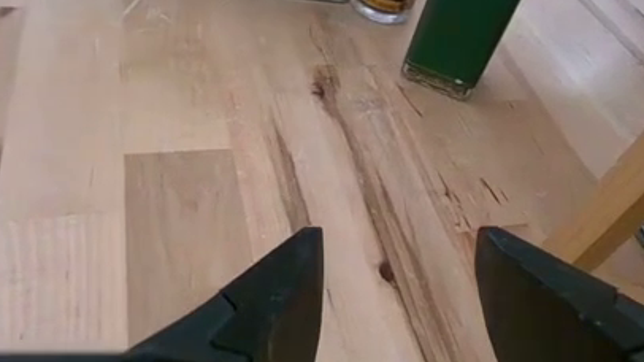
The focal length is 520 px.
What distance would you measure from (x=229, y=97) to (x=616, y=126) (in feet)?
0.738

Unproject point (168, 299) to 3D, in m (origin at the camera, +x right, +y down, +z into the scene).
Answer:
(-0.052, 0.040, 0.181)

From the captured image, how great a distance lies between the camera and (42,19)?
0.857 feet

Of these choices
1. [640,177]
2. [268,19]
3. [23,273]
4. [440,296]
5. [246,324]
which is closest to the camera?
[246,324]

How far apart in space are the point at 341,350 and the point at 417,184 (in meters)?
0.088

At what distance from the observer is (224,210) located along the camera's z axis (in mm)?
208

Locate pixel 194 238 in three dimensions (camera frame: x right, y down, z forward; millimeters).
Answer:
(-48, 22, 198)

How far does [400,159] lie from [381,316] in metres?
0.082

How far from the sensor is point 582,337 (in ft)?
0.212

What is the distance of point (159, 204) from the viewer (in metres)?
0.205

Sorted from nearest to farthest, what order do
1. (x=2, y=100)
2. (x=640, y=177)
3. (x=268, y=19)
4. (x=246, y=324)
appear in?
(x=246, y=324) → (x=640, y=177) → (x=2, y=100) → (x=268, y=19)

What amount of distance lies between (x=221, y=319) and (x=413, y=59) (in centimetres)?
23.3

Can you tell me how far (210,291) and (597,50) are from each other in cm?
31.7

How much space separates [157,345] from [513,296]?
0.057m

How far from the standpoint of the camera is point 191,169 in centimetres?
21.8

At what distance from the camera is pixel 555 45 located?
345 mm

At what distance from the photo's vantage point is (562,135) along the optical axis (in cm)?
28.0

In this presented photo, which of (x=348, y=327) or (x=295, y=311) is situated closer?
(x=295, y=311)

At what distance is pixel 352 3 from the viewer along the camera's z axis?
1.062ft

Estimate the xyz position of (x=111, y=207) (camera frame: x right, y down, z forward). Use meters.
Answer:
(-0.079, 0.010, 0.200)

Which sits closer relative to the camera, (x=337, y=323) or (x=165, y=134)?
(x=337, y=323)

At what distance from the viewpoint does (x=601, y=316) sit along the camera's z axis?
65mm
